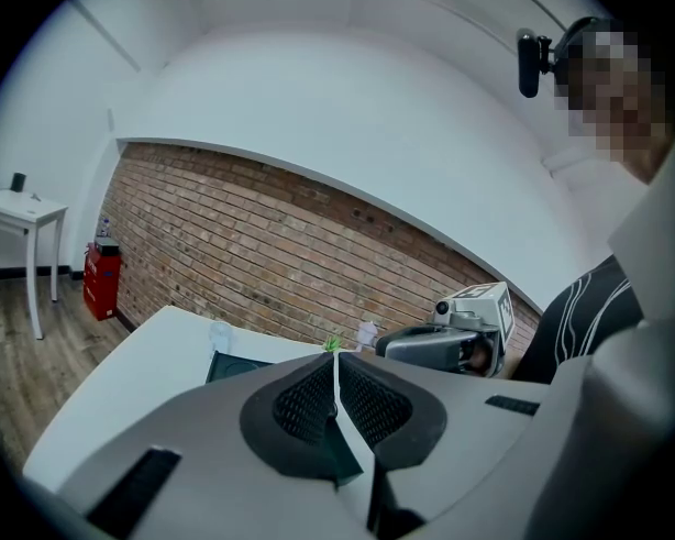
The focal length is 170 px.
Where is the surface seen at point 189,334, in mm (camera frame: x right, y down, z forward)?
(-404, 177, 343)

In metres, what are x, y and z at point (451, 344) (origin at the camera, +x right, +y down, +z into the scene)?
(0.104, 0.067, 0.127)

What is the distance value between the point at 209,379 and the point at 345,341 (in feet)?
2.262

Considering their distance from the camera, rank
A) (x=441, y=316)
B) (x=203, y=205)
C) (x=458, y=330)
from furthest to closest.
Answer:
(x=203, y=205)
(x=441, y=316)
(x=458, y=330)

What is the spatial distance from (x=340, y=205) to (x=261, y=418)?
0.839 metres

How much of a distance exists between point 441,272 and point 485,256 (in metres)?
0.261

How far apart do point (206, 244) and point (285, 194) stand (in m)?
0.506

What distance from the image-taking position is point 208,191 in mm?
736

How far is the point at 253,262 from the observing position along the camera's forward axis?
0.767 metres

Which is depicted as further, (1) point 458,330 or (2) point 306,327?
(2) point 306,327

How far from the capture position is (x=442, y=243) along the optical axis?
2.739ft

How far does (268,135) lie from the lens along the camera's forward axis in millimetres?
620

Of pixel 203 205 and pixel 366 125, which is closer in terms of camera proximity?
pixel 366 125

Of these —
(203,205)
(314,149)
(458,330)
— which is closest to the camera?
(458,330)

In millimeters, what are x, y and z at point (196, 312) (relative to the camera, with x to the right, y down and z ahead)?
(-795, 240, 745)

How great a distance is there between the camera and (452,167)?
0.674 metres

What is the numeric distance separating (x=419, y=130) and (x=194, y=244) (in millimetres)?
1336

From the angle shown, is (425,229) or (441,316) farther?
(425,229)

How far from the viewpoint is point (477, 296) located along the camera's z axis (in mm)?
169

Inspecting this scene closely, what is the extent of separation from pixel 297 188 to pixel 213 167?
0.541 metres

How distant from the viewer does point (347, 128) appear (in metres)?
0.637

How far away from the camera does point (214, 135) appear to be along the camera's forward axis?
595 mm

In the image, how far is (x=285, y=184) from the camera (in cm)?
76.8
